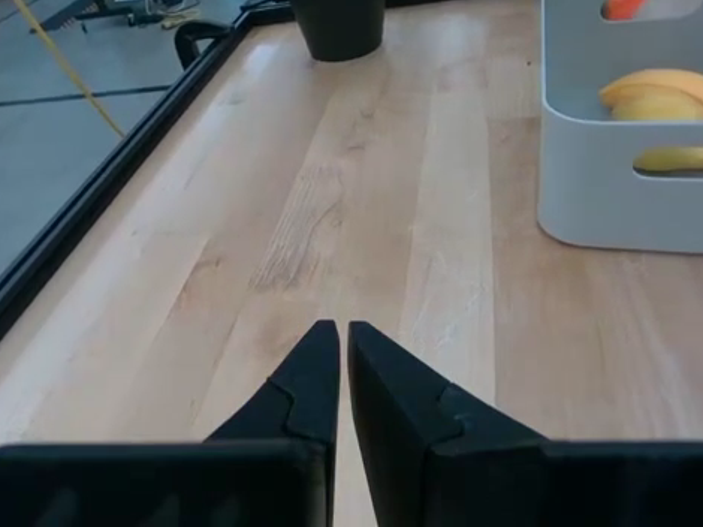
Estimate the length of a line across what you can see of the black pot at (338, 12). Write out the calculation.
True size ≈ 8.6 cm
Edges: (299, 24), (382, 24)
Size in pixels = 382 - 299 = 83 px
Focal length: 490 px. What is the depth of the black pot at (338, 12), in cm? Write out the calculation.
Depth = focal length * true size / size in pixels = 490 * 8.6 / 83 = 50.8 cm
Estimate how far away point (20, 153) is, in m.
2.461
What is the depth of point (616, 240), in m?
0.252
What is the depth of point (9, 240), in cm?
189.1
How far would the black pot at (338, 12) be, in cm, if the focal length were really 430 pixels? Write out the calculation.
Depth = focal length * true size / size in pixels = 430 * 8.6 / 83 = 44.6 cm
